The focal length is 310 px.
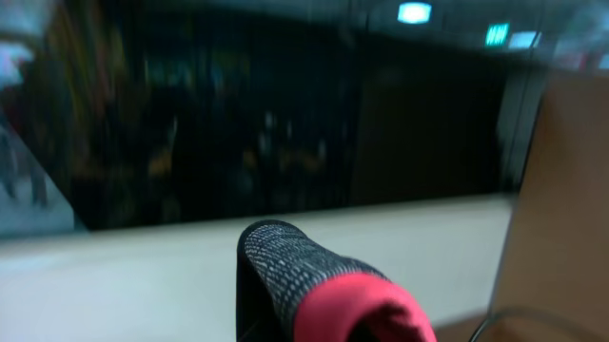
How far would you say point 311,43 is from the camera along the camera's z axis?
65.2 centimetres

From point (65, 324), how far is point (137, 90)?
0.43 m

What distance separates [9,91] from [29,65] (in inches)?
2.05

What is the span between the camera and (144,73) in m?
0.54

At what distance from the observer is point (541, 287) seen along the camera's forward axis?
89.0 cm

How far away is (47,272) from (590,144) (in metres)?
1.22

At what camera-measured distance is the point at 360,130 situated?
74.4 centimetres

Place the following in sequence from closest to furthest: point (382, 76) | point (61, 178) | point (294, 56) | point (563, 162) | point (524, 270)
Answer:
point (61, 178)
point (294, 56)
point (382, 76)
point (563, 162)
point (524, 270)

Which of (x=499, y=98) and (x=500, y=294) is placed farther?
(x=500, y=294)

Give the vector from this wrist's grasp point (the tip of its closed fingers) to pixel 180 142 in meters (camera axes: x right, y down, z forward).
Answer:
(-0.242, -0.088, 0.496)

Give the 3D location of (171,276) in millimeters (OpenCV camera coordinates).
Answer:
(-261, 204, 594)

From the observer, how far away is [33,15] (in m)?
0.47

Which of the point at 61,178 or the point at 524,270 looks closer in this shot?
the point at 61,178

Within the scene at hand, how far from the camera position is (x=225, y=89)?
0.60m

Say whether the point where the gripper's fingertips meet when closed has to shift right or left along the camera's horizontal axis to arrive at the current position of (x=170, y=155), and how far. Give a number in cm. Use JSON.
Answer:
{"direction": "left", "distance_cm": 25.9}

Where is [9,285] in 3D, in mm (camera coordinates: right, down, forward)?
(-485, 186, 499)

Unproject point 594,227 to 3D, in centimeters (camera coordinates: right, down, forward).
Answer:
(73.2, 14.3, 78.0)

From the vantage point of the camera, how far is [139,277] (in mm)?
571

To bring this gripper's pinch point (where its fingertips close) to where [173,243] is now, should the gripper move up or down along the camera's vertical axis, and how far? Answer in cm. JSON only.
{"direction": "down", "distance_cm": 10.4}

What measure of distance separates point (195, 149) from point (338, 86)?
13.29 inches

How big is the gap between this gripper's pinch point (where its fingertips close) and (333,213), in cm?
67.1

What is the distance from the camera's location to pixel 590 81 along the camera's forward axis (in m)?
0.78

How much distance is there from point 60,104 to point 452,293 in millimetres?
1082

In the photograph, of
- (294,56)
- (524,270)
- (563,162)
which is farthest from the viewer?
(524,270)

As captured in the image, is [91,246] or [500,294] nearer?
[91,246]

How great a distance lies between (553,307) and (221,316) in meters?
0.91

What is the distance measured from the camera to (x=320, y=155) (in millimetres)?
716
